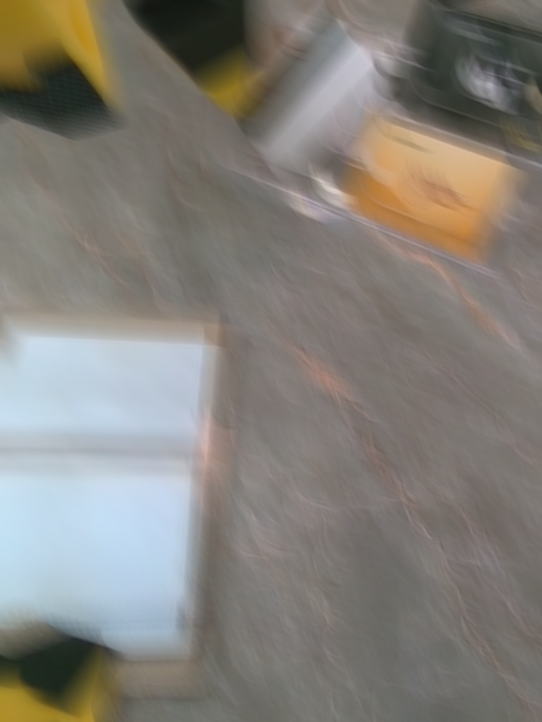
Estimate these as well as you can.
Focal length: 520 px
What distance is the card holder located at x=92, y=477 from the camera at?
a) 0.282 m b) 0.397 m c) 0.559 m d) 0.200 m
d
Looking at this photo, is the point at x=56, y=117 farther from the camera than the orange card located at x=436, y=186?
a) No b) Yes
a
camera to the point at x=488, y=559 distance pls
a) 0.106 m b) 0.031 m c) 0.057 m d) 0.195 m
d
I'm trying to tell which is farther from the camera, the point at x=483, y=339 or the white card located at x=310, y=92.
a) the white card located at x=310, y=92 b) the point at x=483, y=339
a
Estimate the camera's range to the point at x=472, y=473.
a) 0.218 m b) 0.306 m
a
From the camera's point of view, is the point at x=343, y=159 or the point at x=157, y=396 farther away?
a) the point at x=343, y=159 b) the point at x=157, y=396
a
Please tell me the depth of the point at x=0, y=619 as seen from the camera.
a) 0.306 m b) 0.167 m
b
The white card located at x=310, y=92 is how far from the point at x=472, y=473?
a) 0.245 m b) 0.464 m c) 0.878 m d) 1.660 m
a
